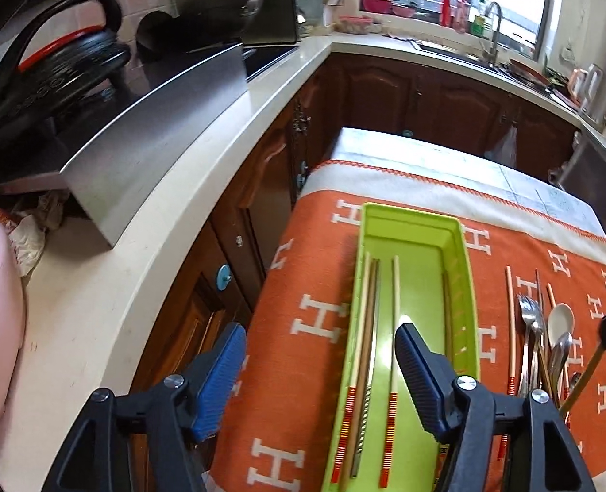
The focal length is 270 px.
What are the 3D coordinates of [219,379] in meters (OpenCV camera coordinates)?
(-0.030, 0.046, 0.084)

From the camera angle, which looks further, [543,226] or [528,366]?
[543,226]

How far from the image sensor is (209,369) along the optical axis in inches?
3.24

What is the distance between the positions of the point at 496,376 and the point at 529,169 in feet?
3.706

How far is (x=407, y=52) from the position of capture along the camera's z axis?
2.295 ft

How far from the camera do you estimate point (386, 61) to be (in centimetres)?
75.1

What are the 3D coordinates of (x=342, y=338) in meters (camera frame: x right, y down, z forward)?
(0.037, 0.087, 0.246)

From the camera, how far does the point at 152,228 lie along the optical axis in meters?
0.214

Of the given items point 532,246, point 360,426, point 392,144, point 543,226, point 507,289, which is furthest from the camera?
point 392,144

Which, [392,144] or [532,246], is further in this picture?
[392,144]

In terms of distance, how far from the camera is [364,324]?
249 millimetres

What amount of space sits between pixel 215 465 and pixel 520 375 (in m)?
0.325

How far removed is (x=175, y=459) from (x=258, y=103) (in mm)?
420

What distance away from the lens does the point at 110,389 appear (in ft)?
0.459

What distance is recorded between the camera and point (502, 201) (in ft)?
1.191

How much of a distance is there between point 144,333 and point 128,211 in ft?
0.367

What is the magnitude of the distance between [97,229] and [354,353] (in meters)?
0.281

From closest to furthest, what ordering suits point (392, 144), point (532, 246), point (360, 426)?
point (360, 426) → point (532, 246) → point (392, 144)

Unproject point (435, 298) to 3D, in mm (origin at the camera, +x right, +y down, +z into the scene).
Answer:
(143, 56, 266)

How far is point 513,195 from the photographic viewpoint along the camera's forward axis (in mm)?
384

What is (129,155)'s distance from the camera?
0.664 feet

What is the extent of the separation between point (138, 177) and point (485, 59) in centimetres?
149.7

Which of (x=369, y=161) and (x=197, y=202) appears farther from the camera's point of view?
(x=369, y=161)
